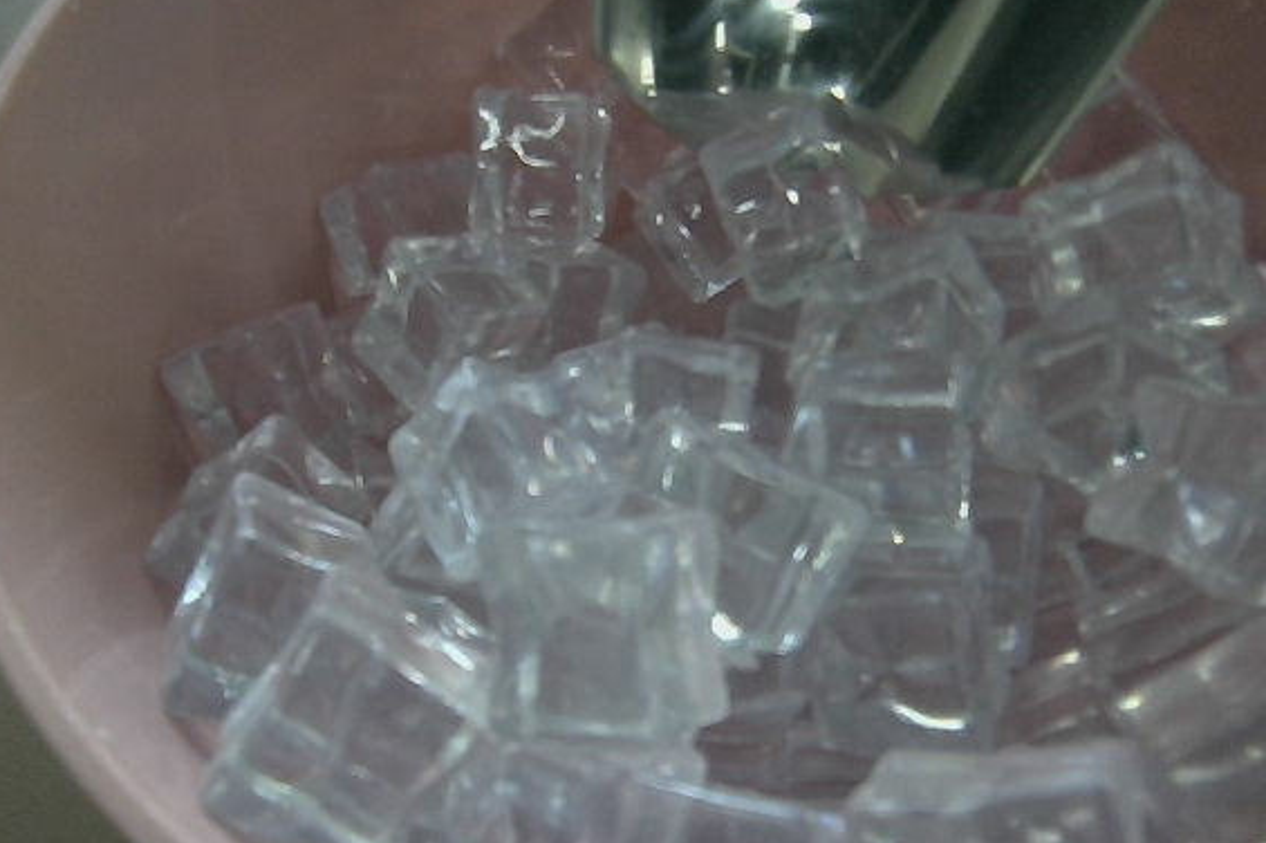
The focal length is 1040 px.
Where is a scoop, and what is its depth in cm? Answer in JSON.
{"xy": [964, 41], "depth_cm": 11.6}
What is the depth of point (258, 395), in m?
0.166
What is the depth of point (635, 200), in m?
0.191
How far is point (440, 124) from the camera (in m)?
0.190
